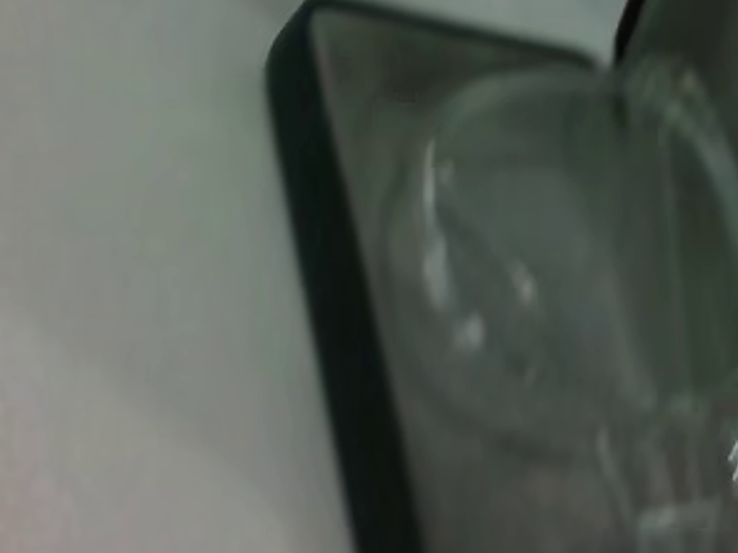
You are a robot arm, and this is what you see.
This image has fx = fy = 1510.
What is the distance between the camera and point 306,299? about 25.5 cm
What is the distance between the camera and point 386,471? about 23.6 cm
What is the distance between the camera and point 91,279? about 23.1 cm
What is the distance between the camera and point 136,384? about 22.8 cm
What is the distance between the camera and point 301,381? about 24.5 cm
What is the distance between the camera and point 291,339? about 24.8 cm
